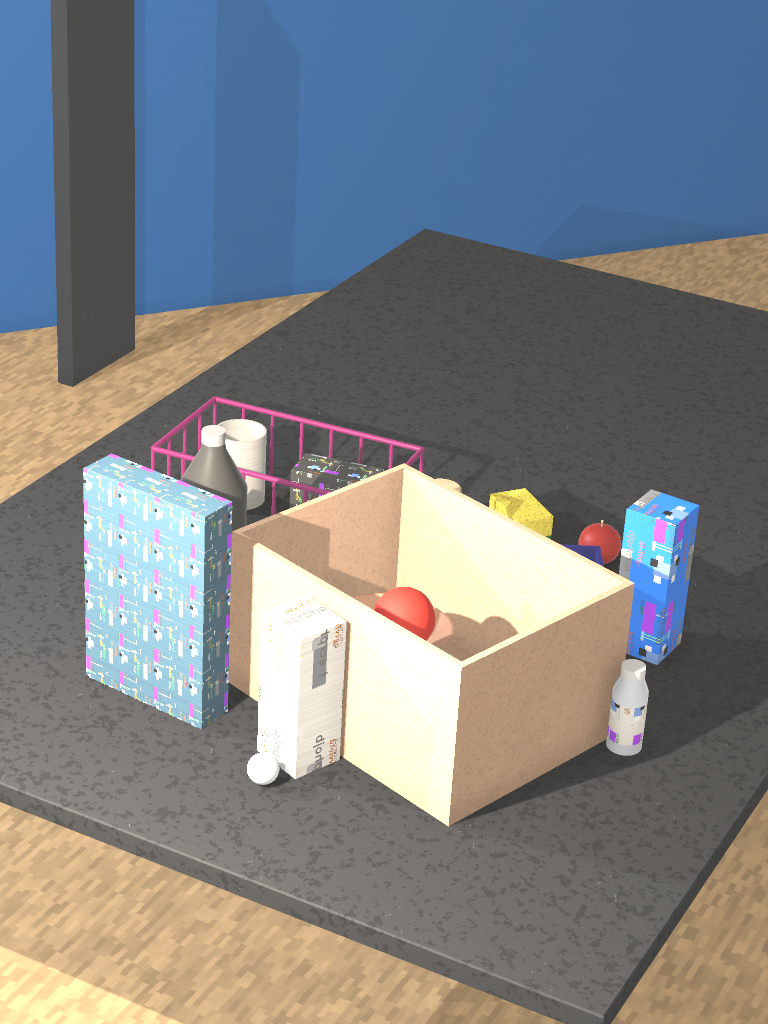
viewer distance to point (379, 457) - 3.4m
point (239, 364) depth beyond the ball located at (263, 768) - 1.1m
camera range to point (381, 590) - 2.9m
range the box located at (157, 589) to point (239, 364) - 1.1m
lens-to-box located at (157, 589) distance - 2.7m
